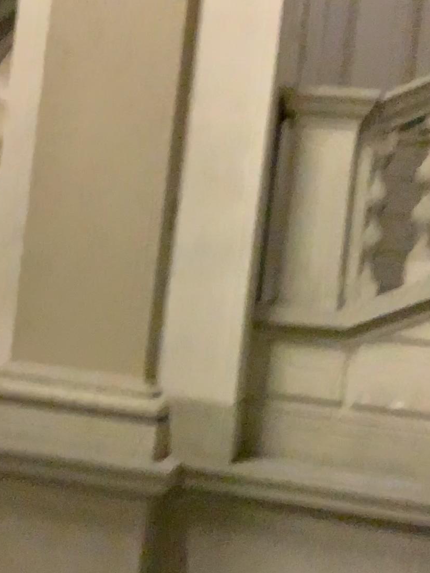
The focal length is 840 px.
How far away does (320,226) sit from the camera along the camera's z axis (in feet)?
11.6

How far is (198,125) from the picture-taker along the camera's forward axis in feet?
10.7

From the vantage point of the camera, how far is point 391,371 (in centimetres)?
345

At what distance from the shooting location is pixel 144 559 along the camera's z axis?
10.5ft

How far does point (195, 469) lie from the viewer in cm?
314

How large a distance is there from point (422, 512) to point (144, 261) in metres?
1.40

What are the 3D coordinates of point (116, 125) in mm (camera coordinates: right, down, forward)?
(-374, -615, 3191)

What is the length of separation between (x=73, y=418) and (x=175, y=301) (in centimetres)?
59

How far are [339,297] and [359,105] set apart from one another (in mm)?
811

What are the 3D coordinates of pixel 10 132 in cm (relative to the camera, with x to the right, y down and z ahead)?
(-83, -62, 338)

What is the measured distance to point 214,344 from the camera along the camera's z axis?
3207mm

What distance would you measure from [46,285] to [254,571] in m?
1.35

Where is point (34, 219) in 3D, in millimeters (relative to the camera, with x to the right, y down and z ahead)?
(-696, -260, 3207)

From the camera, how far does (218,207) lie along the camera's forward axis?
128 inches

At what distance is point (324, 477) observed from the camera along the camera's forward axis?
127 inches

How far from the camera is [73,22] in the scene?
3.28 m
